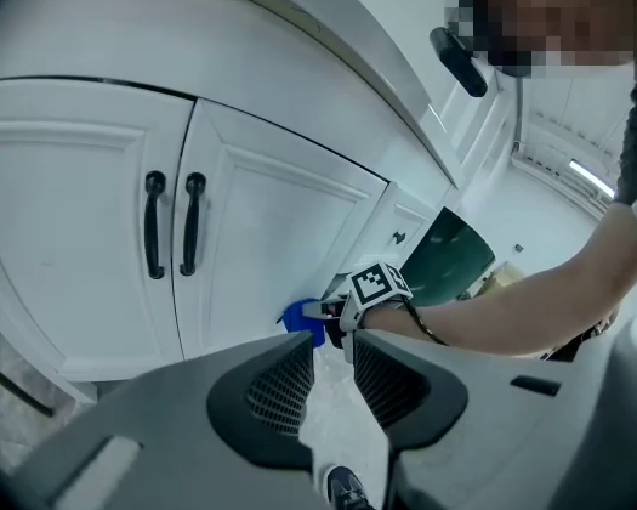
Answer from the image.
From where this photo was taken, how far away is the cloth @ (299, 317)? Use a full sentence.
The depth of the cloth @ (299, 317) is 36.2cm.
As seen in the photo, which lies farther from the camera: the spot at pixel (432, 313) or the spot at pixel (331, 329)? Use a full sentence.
Given the spot at pixel (432, 313) and the spot at pixel (331, 329), the farther one from the lens is the spot at pixel (331, 329).
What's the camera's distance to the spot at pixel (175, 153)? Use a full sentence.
Measured from the camera, the spot at pixel (175, 153) is 12.9cm away.
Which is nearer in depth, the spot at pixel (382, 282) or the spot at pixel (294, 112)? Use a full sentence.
Of the spot at pixel (382, 282) and the spot at pixel (294, 112), the camera is closer to the spot at pixel (294, 112).
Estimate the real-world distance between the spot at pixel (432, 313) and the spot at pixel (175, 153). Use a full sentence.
The 3D distance between the spot at pixel (432, 313) and the spot at pixel (175, 153) comes to 34.9cm.
